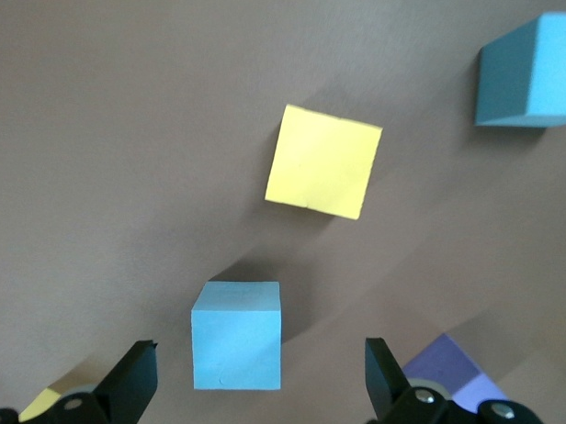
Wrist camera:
Judge whether pixel (452, 368) lies more than 0.1 m away from the camera. (yes/no) Answer: Yes.
Could you estimate how far pixel (116, 76) is from the camera? Give it in m. Answer: 0.271 m.
Please report the distance between the lens and pixel (367, 279). Give it in m. Answer: 0.299 m.
how far is it pixel (452, 368) to pixel (413, 395)
Give it in m. Answer: 0.204 m.
